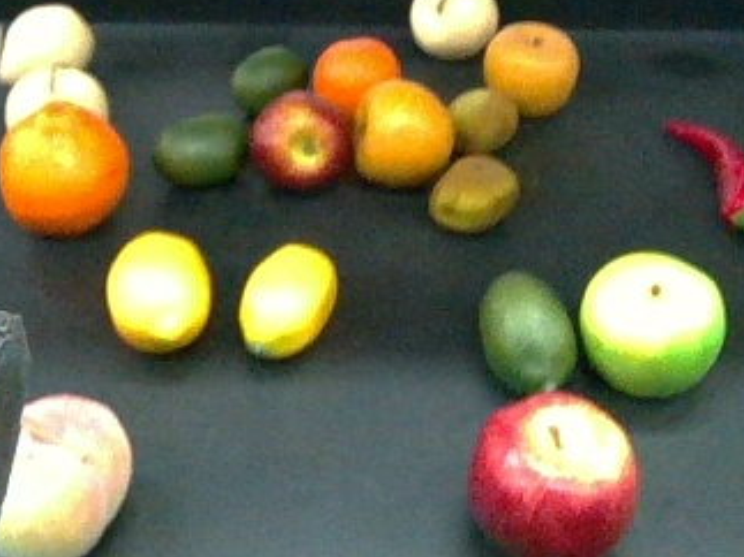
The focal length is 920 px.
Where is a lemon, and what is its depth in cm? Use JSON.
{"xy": [157, 288], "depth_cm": 58.1}
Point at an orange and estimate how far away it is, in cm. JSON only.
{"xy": [65, 157], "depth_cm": 67.2}
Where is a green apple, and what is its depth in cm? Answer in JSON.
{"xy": [653, 311], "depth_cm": 54.3}
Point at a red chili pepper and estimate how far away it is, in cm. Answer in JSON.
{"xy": [740, 192], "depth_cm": 71.8}
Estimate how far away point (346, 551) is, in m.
0.472
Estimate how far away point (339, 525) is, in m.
0.484
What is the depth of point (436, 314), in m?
0.629
